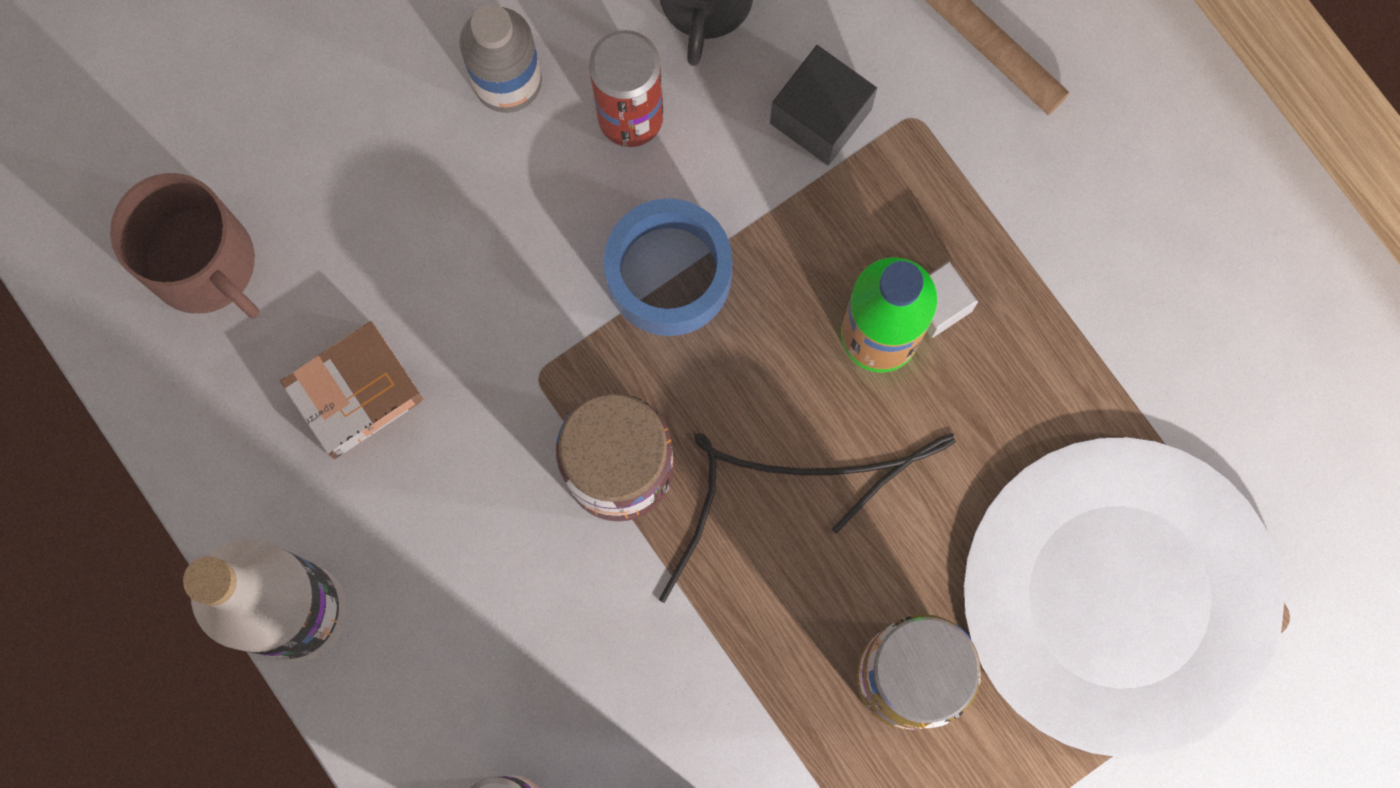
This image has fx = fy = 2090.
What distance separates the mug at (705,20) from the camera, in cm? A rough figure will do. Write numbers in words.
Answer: One hundred sixty-four centimetres
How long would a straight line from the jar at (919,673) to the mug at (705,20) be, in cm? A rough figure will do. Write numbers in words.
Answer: Fifty-four centimetres
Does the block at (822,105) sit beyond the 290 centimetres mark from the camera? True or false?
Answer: False
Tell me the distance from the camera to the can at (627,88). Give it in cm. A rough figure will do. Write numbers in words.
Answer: One hundred fifty-four centimetres
